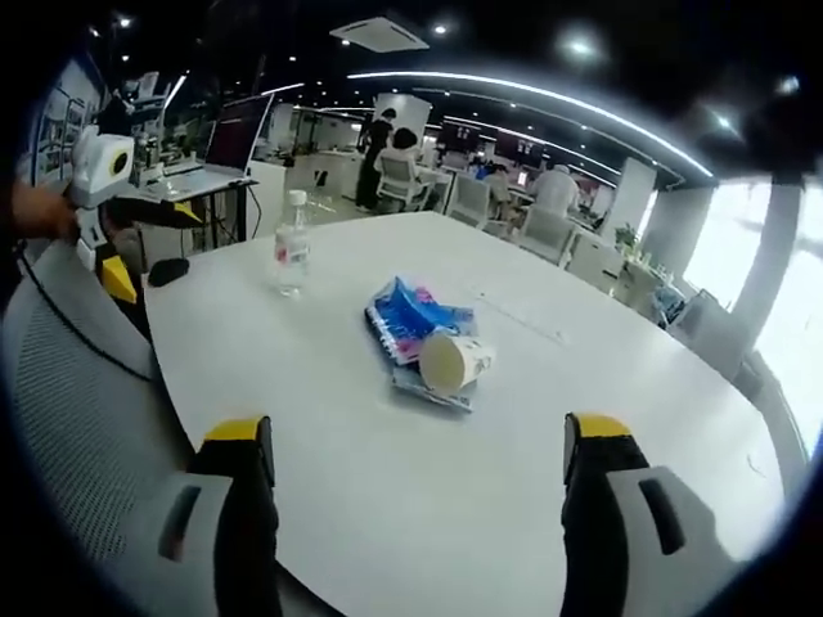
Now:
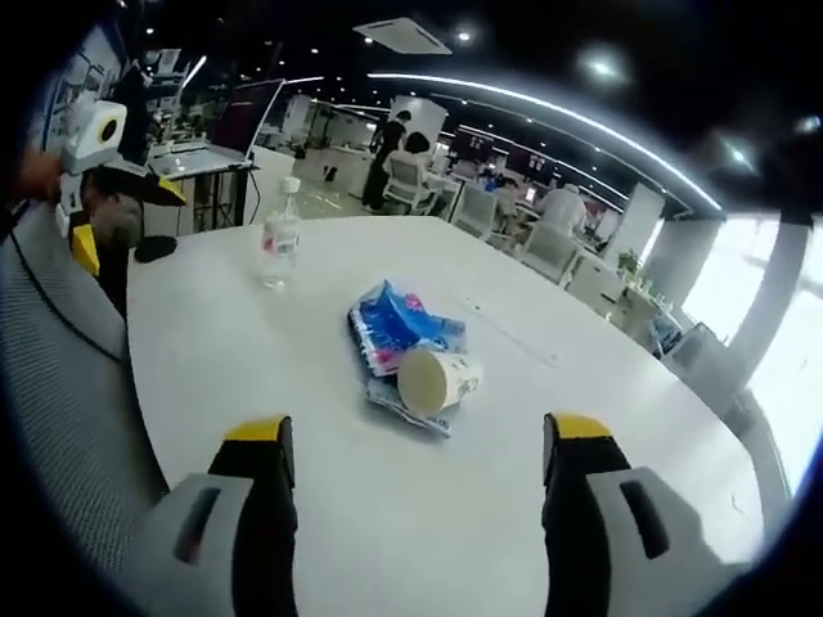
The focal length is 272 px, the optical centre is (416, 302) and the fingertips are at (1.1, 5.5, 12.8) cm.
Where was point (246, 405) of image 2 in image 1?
[279, 405]
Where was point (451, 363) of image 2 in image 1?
[466, 345]
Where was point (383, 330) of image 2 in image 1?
[400, 323]
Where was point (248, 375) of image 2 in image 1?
[278, 378]
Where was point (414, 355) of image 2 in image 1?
[432, 341]
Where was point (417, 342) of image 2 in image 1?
[433, 330]
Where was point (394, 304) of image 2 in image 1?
[407, 298]
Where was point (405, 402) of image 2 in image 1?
[429, 385]
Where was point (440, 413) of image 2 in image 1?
[460, 391]
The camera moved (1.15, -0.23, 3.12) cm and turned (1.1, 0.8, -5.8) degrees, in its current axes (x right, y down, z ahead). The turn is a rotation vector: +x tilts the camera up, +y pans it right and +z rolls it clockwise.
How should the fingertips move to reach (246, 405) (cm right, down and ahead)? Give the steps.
Match in image 1: (279, 405)
Lens distortion: too large to triangulate
Depth by eye ≈ 22.7 cm
Right of the camera ≈ -17.6 cm
Down from the camera ≈ 10.6 cm
From the fingertips = (right, down, depth) - fingertips = (-17.6, 10.6, 22.7) - (1.1, 5.5, 12.8) = (-18.7, 5.1, 9.9) cm
Between the fingers? no
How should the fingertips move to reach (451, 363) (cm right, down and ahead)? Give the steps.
Match in image 1: (466, 345)
Lens distortion: small
Corrected for the turn = (466, 345) rotated by (-1.1, -0.8, 5.8) degrees = (457, 355)
Parallax in y = 355 - 363 = -8 px, too small to triangulate
Depth by eye ≈ 27.5 cm
Right of the camera = (x - centre x) * depth / focal length = (451 - 416) * 27.5 / 272 = 3.5 cm
Down from the camera = (y - centre y) * depth / focal length = (363 - 302) * 27.5 / 272 = 6.2 cm
From the fingertips = (right, down, depth) - fingertips = (3.5, 6.2, 27.5) - (1.1, 5.5, 12.8) = (2.4, 0.7, 14.7) cm
Between the fingers? no
